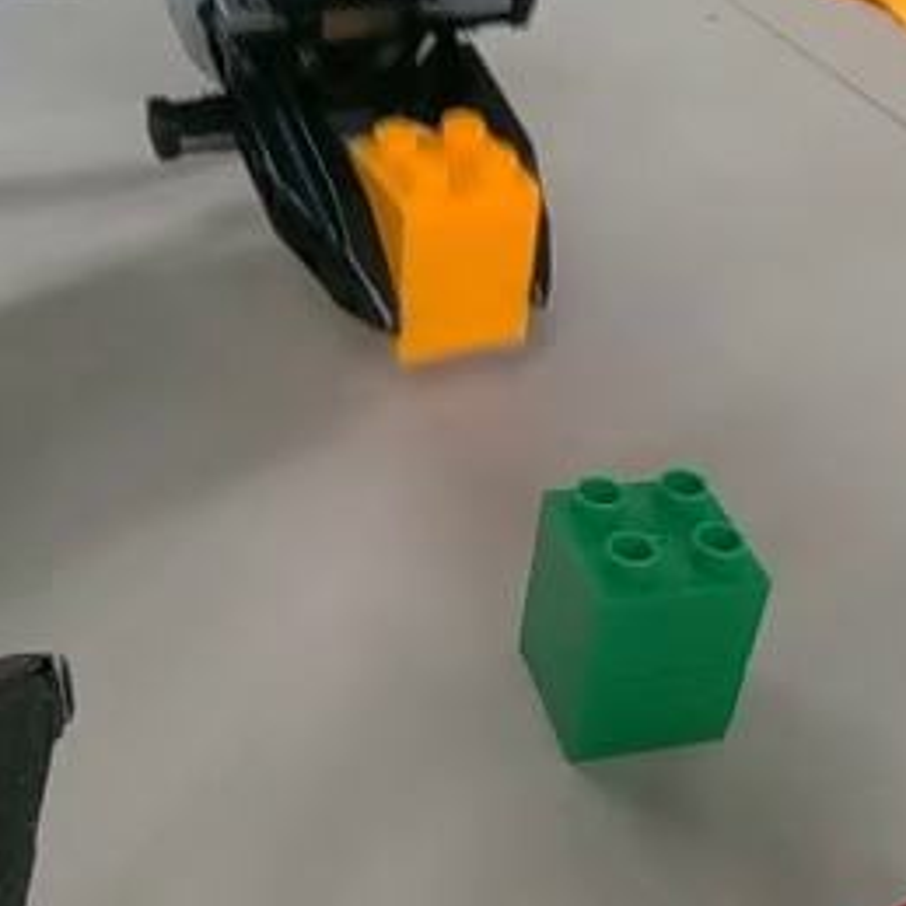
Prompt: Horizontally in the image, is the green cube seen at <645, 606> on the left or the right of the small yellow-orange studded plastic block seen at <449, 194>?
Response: right

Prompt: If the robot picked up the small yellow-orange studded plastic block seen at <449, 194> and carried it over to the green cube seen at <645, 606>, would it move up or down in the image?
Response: down

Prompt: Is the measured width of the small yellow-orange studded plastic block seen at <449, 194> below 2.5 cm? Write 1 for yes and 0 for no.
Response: 0

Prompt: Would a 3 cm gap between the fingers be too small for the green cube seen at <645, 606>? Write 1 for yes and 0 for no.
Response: 1

